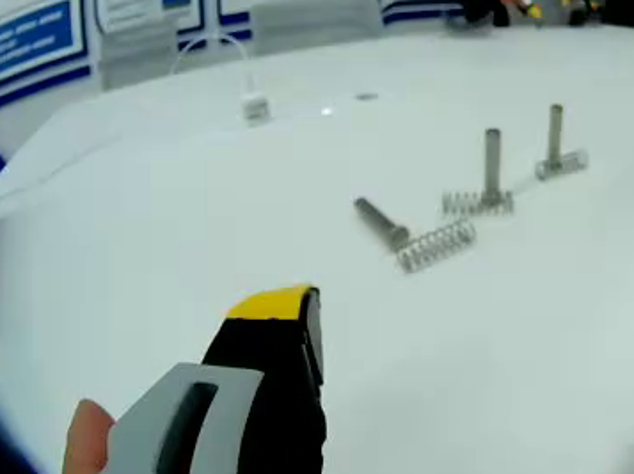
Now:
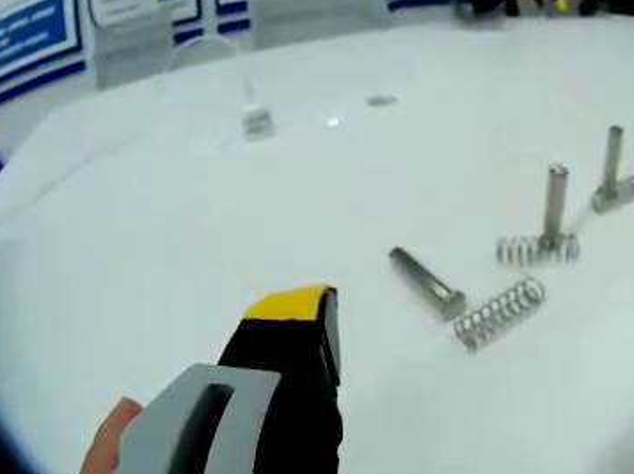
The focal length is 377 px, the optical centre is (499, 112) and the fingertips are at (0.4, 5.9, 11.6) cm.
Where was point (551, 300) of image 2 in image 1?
[483, 241]
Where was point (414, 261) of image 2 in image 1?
[373, 208]
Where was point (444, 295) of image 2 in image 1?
[393, 231]
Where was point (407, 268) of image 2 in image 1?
[368, 213]
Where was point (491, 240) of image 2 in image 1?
[440, 194]
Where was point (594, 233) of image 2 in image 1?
[535, 196]
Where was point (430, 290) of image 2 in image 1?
[384, 229]
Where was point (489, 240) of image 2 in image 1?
[439, 195]
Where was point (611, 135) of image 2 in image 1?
[553, 113]
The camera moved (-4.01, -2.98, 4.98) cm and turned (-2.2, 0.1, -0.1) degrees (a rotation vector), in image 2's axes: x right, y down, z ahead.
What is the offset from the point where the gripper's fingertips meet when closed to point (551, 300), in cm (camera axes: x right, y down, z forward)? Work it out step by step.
In image 1: (483, 241)
Lens distortion: too large to triangulate
Depth: about 19.1 cm
Right of the camera: about 2.9 cm
Down from the camera: about 10.5 cm
Offset = (right, down, depth) - fingertips = (2.9, 10.5, 19.1) - (0.4, 5.9, 11.6) = (2.5, 4.6, 7.5) cm
Between the fingers? no
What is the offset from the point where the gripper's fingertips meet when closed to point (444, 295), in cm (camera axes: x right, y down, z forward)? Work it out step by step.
In image 1: (393, 231)
Lens distortion: too large to triangulate
Depth: about 17.4 cm
Right of the camera: about -2.8 cm
Down from the camera: about 9.3 cm
Offset = (right, down, depth) - fingertips = (-2.8, 9.3, 17.4) - (0.4, 5.9, 11.6) = (-3.2, 3.4, 5.8) cm
Between the fingers? no
